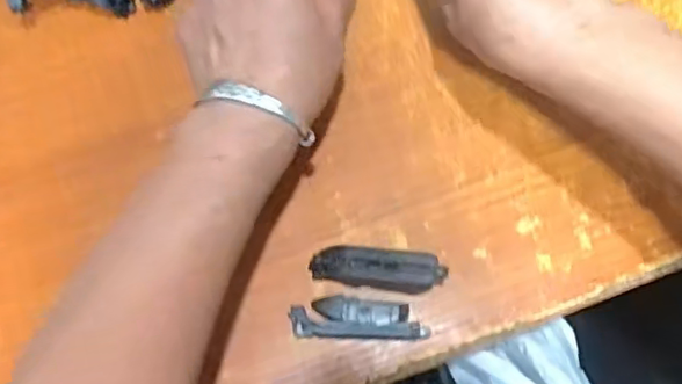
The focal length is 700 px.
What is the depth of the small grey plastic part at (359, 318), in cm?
38.4
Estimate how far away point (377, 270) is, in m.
0.374
